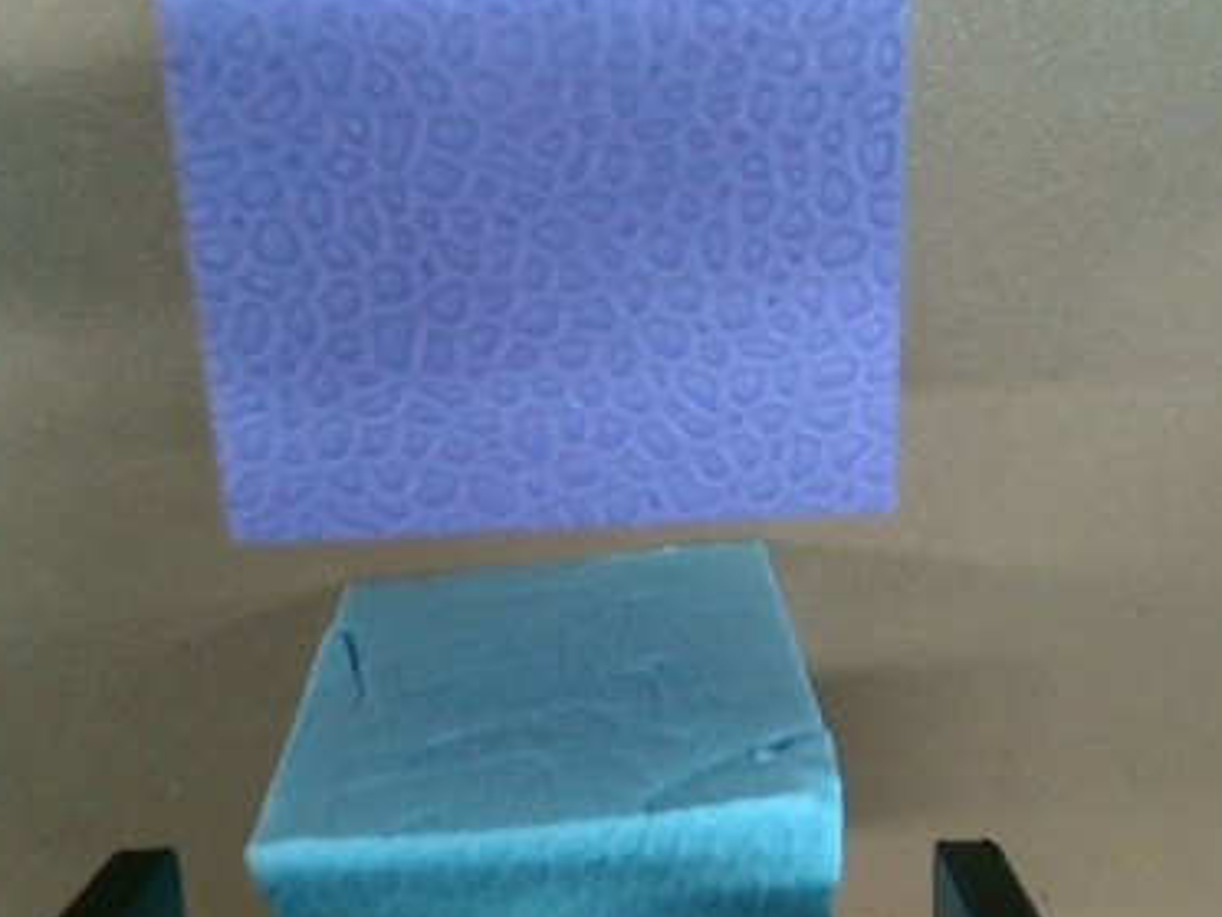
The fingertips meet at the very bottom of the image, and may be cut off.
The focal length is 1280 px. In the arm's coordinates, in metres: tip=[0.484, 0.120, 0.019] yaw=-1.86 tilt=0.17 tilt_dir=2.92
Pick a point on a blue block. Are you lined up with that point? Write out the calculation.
Blue block: pixel (546, 852)
Where the gripper would land: (561, 875)
Gap right in the image ≈ 0.001 m
Gap up in the image ≈ 0.027 m
Image right, in the arm's axes = (cos(yaw), sin(yaw)) = (cos(-1.86), sin(-1.86)) = (-0.285, -0.958)
Image up, in the arm's axes = (-sin(yaw), cos(yaw)) = (0.958, -0.285)
Move = gap right × image right + gap up × image up = 0.001 × (-0.285, -0.958) + 0.027 × (0.958, -0.285) = (0.026, -0.009) m
Goal = tip + move = (0.484, 0.120) + (0.026, -0.009) = (0.510, 0.111) m
Length of the move = √(0.026² + (-0.009)²) = 0.028 m
Lined up (within 0.02 m)? 0.028 ≥ 0.02, so no
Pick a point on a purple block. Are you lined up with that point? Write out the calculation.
Purple block: pixel (540, 87)
Where the gripper would land: (561, 875)
Gap right in the image ≈ -0.001 m
Gap up in the image ≈ 0.097 m
Image right, in the arm's axes = (cos(yaw), sin(yaw)) = (cos(-1.86), sin(-1.86)) = (-0.285, -0.958)
Image up, in the arm's axes = (-sin(yaw), cos(yaw)) = (0.958, -0.285)
Move = gap right × image right + gap up × image up = -0.001 × (-0.285, -0.958) + 0.097 × (0.958, -0.285) = (0.093, -0.027) m
Goal = tip + move = (0.484, 0.120) + (0.093, -0.027) = (0.577, 0.093) m
Length of the move = √(0.093² + (-0.027)²) = 0.097 m
Lined up (within 0.02 m)? 0.097 ≥ 0.02, so no
